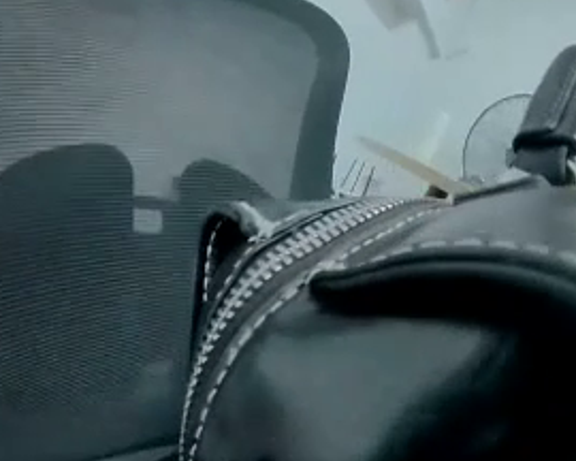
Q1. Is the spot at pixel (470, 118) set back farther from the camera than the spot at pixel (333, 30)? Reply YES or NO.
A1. YES

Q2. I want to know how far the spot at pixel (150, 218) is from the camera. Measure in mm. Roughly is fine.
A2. 289 mm

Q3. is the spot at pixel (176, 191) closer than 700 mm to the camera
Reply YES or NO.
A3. YES

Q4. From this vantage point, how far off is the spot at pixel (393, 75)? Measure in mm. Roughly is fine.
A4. 1764 mm

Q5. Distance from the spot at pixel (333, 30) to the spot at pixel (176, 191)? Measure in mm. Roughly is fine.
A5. 348 mm

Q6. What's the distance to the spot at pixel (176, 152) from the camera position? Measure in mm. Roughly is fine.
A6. 312 mm

